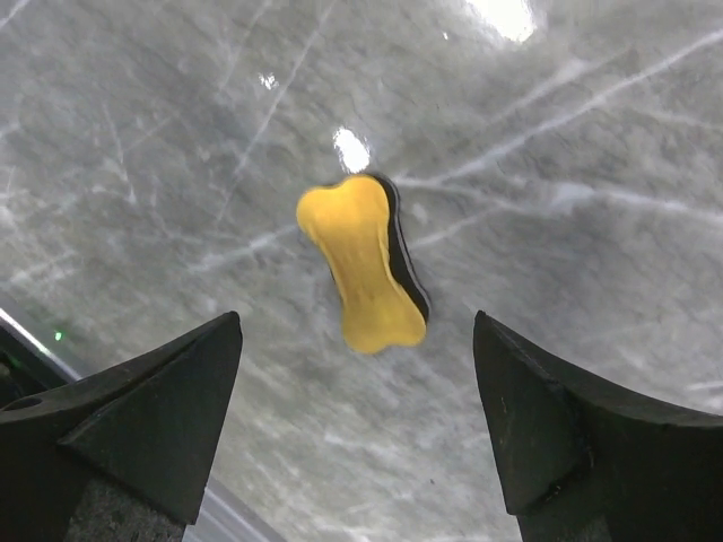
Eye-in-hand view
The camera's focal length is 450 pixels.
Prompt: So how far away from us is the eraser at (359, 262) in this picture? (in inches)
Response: About 7.0 in from the camera.

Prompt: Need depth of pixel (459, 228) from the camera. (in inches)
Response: Roughly 7.2 in.

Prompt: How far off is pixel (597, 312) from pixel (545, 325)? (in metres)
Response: About 0.021 m, straight-line.

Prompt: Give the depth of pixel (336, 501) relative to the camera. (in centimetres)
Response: It's about 26.3 cm away.

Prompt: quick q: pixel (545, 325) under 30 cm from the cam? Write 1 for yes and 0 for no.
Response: 1

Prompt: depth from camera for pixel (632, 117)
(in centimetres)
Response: Roughly 15.3 cm.

